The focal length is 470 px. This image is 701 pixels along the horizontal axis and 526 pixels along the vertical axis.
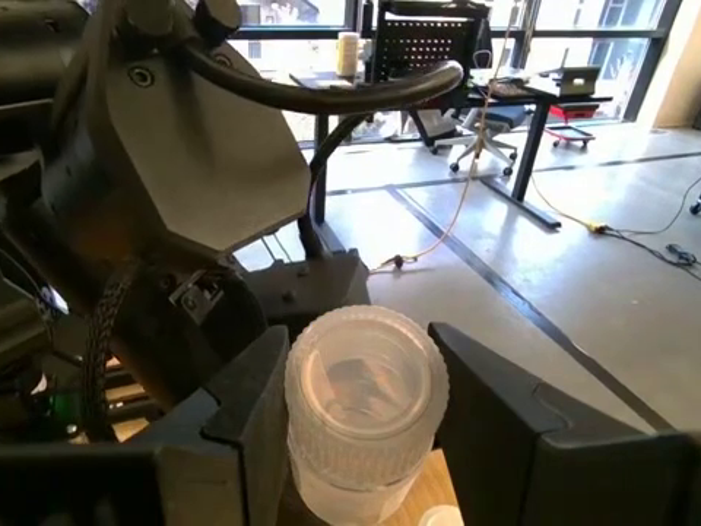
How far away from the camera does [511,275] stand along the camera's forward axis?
2.419 meters

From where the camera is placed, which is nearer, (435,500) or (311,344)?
(311,344)

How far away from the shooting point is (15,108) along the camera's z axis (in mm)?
148

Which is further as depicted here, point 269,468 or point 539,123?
point 539,123

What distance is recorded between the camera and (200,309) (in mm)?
182

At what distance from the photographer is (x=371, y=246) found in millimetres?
2548

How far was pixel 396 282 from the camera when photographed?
90.30 inches

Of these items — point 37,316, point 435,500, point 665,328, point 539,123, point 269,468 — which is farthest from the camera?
point 539,123

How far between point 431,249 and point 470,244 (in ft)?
0.763

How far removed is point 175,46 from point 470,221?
9.410ft

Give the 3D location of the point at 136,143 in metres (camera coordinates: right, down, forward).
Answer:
(-0.056, -0.031, 0.120)

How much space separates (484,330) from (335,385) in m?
2.038

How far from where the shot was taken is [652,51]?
4.812 meters

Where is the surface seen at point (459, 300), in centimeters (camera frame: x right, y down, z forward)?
(49.2, 17.0, 220.6)

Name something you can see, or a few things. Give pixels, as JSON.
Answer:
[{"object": "clear bottle", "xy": [361, 402]}]

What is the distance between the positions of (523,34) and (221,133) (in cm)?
465.3

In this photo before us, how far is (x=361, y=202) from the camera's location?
299.2cm

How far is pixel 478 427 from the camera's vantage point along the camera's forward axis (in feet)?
0.255
